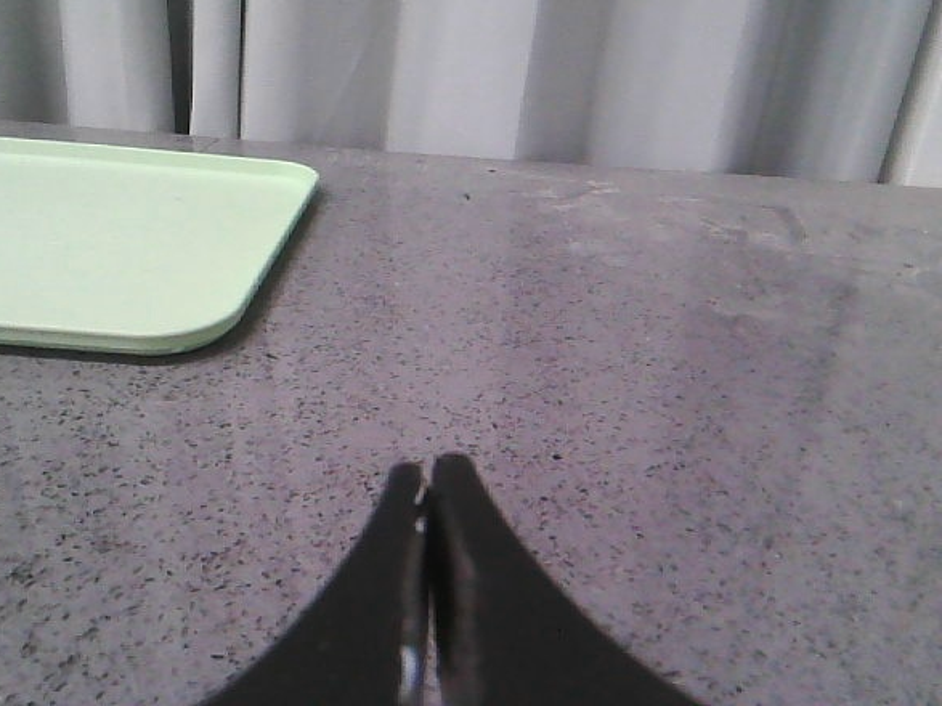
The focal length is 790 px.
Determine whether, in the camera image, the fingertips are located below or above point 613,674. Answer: above
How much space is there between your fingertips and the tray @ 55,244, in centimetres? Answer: 36.1 cm
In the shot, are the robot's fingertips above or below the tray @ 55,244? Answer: below
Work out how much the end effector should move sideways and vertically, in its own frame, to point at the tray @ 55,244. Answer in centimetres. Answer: left by 19.7 cm, down by 4.6 cm
